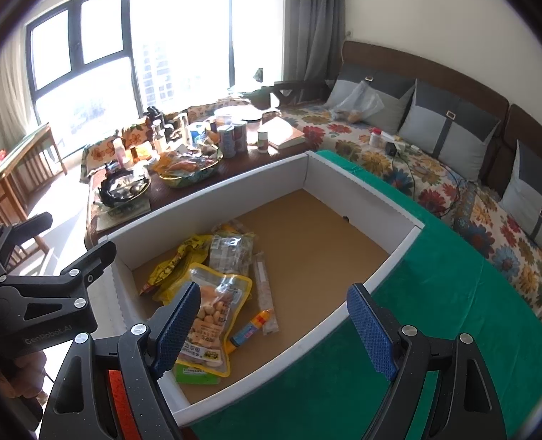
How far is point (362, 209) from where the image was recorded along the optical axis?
428mm

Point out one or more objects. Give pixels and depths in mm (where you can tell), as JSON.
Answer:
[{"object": "dark low table", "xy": [160, 200], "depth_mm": 645}, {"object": "long clear stick pack", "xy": [266, 293]}, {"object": "white cardboard box", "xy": [217, 200], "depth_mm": 426}, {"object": "clear wrapped pack", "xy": [232, 250]}, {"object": "small tube", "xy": [249, 330], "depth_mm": 290}, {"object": "yellow snack bag", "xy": [175, 264], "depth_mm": 355}]

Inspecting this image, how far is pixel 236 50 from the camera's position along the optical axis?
2.350m

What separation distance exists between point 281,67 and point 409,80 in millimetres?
958

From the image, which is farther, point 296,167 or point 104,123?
point 104,123

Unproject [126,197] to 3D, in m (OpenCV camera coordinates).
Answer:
(-0.434, -0.071, 0.558)

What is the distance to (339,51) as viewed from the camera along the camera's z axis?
1323mm

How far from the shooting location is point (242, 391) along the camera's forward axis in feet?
0.530

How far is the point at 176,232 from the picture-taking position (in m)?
0.402

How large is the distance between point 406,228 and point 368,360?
0.780 ft

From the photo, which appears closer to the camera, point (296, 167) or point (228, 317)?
point (228, 317)

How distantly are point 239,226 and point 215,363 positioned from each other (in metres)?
0.269

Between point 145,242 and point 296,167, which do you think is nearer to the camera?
point 145,242

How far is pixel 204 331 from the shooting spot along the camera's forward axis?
261 mm

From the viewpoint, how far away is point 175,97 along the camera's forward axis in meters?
2.360

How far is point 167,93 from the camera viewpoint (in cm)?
225.1

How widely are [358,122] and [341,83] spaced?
34.3cm

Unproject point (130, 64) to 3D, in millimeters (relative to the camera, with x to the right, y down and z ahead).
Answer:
(-1635, -1836, 1686)
